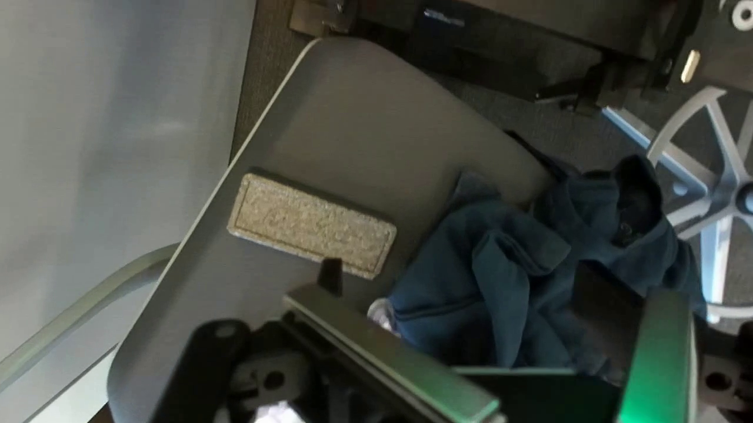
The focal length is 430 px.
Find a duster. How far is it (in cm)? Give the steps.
Location: (311, 225)
Edges: (235, 199), (389, 250)
Size in the image = √((389 − 235)² + (250 − 199)²) = 162 px
Physical size ≈ 12.4 cm
Depth = focal length × physical size / size in the image = 430 × 12.4 / 162 = 32.9 cm
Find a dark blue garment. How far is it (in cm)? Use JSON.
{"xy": [506, 281], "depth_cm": 30.3}
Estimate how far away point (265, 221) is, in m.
0.332
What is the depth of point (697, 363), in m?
0.088
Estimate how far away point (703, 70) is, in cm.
27.9
